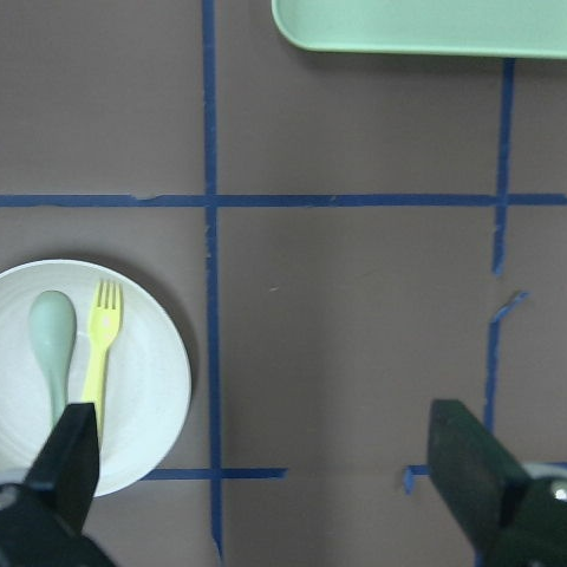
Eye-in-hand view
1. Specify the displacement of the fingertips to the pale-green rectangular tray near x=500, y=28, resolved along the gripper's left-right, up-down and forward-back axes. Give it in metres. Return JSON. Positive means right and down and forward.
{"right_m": 0.200, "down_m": -0.176, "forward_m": 0.320}
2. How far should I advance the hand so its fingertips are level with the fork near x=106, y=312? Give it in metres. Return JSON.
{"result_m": 0.286}
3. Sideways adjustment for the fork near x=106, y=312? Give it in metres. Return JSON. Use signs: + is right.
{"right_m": -0.112}
